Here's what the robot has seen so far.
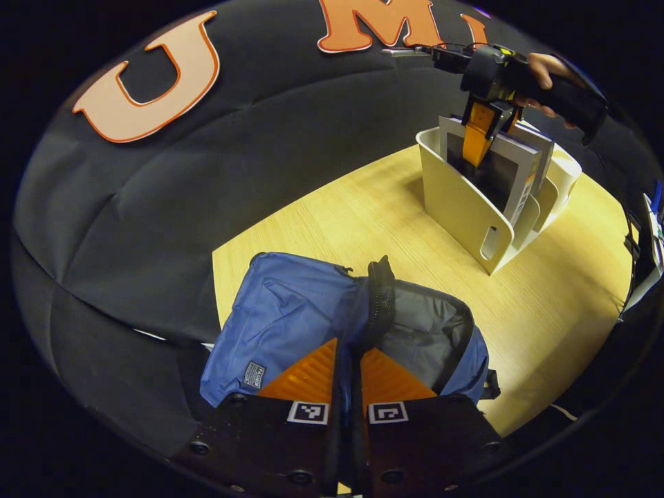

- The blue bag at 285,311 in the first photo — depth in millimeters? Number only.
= 326
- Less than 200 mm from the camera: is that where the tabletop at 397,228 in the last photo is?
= No.
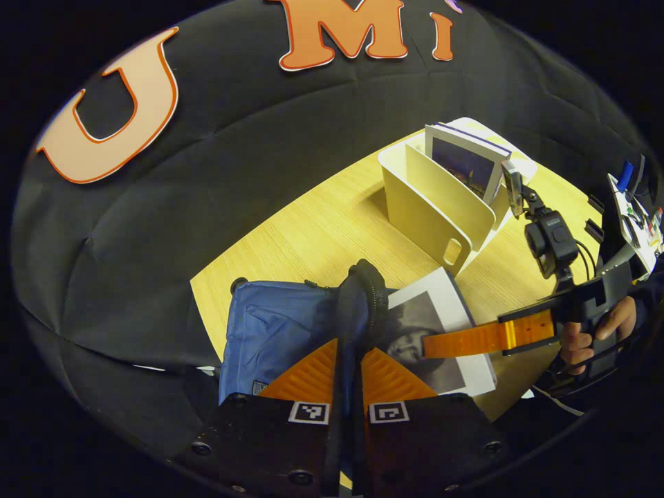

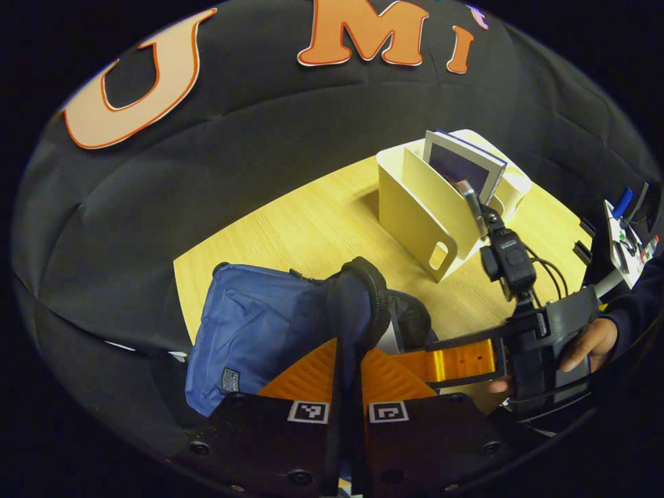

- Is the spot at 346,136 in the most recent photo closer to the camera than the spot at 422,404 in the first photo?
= No.
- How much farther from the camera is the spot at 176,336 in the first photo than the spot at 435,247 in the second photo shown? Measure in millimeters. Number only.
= 98
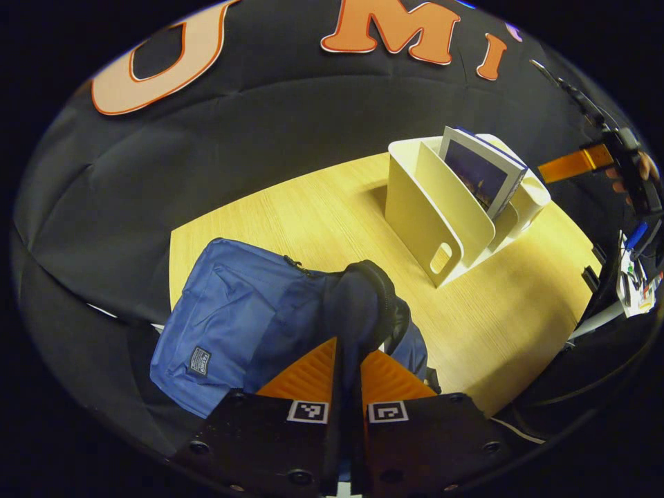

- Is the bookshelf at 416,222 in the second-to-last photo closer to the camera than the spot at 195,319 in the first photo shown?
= Yes.
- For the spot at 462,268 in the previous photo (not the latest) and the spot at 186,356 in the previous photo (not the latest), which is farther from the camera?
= spot at 186,356 in the previous photo (not the latest)
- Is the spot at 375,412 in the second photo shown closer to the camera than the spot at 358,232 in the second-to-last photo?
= Yes.
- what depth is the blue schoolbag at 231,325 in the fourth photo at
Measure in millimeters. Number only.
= 296
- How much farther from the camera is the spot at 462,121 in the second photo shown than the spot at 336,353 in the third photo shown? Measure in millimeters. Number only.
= 286
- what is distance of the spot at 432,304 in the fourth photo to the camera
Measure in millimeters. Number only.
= 381
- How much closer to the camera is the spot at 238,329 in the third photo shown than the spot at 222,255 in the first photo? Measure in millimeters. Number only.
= 278
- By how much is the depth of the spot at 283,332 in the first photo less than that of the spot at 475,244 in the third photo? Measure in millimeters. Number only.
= 83
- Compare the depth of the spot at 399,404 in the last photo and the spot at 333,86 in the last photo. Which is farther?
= spot at 333,86 in the last photo
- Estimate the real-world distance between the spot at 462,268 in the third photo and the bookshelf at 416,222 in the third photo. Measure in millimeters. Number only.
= 183
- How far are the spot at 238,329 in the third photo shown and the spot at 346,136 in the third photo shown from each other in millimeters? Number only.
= 610
